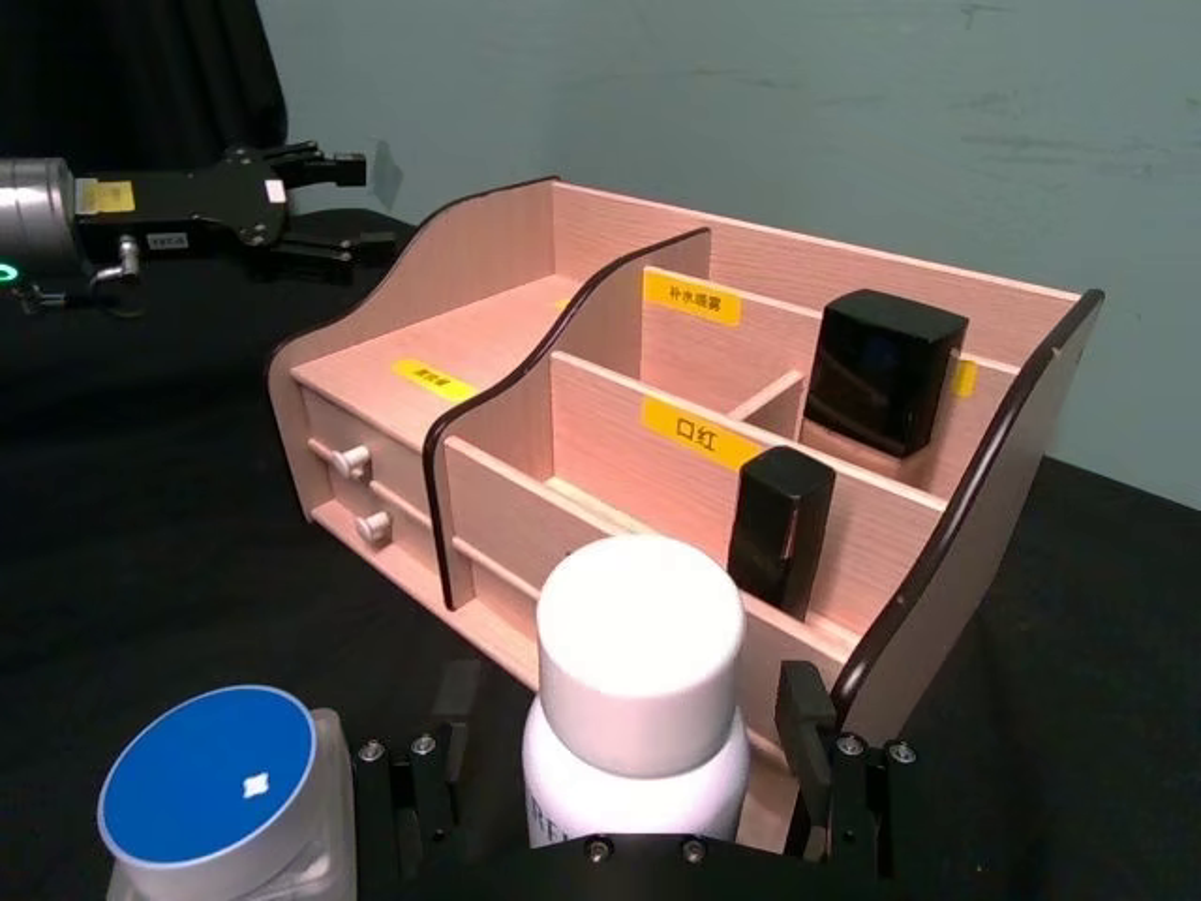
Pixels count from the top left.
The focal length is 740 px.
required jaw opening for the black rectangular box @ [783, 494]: 24 mm.
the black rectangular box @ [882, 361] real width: 38 mm.
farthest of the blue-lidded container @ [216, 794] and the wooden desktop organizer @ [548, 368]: The wooden desktop organizer.
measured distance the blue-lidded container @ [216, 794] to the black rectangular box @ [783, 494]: 166 mm.
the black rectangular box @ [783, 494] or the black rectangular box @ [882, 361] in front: The black rectangular box @ [783, 494].
